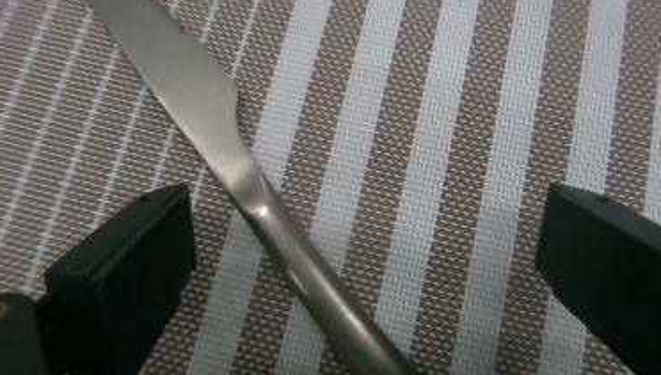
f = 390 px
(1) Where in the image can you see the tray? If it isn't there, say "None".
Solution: None
(2) How far do you reckon the placemat located at x=450, y=143 is from point x=139, y=169? Reply in plain English. If it isn't there, say "None".
Solution: approx 9.2 cm
(3) Find a knife and give the pixel. If it isn't there, say "None".
Solution: x=246, y=178
